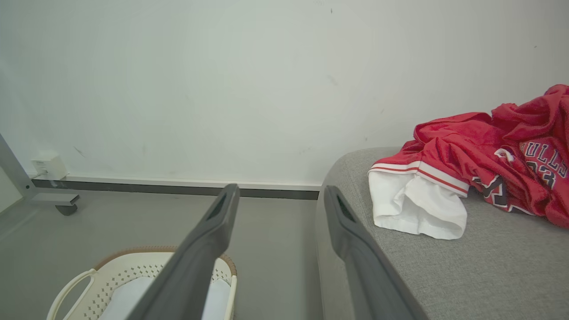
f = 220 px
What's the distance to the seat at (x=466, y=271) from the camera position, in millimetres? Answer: ~207 millimetres
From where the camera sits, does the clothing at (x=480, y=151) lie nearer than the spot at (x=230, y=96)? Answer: yep
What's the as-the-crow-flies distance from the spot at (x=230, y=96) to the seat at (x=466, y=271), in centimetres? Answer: ~65.1 centimetres
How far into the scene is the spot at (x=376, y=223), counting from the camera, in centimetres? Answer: ~28.4 centimetres
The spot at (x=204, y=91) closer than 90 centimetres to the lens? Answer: yep
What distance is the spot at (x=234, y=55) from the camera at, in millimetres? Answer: ~588 millimetres
